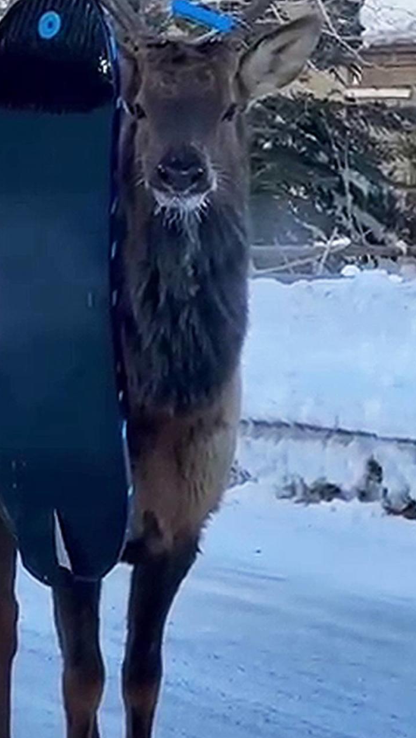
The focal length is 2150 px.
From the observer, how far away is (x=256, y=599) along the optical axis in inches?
322

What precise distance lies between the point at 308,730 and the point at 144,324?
2.06 meters

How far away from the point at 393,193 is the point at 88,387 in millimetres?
19919

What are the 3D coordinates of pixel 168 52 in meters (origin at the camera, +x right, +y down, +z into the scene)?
(-0.09, -0.70, 4.76)

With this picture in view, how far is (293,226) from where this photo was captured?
2428 centimetres

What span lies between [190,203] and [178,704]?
2.49m

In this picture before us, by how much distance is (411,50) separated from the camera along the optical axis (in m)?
17.3

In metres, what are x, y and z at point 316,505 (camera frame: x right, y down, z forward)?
(0.50, 0.62, 9.82)

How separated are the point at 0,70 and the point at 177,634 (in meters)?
3.23

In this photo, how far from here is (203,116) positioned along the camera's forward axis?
4699 millimetres

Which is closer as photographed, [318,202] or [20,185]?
[20,185]

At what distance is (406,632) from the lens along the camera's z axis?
765cm

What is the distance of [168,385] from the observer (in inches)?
188

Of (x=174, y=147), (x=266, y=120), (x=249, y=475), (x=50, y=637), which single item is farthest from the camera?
(x=266, y=120)

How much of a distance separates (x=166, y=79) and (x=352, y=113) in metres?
20.4

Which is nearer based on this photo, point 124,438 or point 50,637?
point 124,438

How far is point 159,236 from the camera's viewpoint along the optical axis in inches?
185

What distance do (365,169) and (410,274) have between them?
7570 millimetres

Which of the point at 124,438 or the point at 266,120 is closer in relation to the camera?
the point at 124,438

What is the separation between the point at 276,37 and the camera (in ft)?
16.2

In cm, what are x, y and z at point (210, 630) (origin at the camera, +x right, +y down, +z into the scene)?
(1, 93, 768)

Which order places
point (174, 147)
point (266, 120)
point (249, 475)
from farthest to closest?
point (266, 120)
point (249, 475)
point (174, 147)

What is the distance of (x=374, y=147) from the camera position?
24.9 metres
